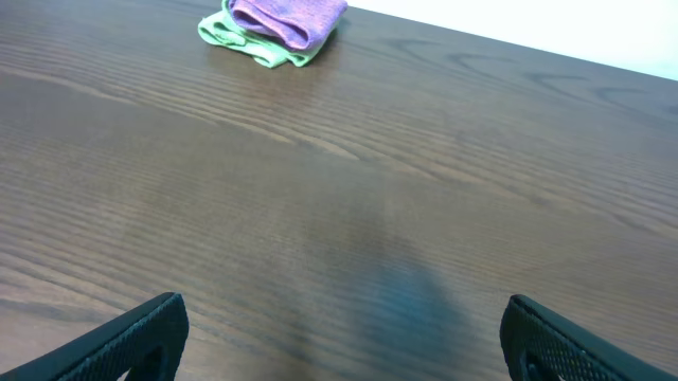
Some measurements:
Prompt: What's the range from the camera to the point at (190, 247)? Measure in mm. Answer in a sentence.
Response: The point at (190, 247) lies at roughly 238 millimetres from the camera.

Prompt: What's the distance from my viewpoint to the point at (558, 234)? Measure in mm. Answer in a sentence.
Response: Seen from the camera, the point at (558, 234) lies at a depth of 291 millimetres.

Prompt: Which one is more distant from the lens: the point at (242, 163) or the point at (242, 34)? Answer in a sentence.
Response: Comparing the point at (242, 34) and the point at (242, 163), the more distant object is the point at (242, 34).

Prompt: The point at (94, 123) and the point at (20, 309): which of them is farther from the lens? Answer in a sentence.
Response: When the point at (94, 123) and the point at (20, 309) are compared by camera distance, the farther is the point at (94, 123).

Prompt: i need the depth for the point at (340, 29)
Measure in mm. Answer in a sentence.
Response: The estimated depth of the point at (340, 29) from the camera is 492 millimetres.

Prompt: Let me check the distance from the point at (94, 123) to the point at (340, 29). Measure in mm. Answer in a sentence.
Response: distance from the point at (94, 123) to the point at (340, 29) is roughly 336 millimetres

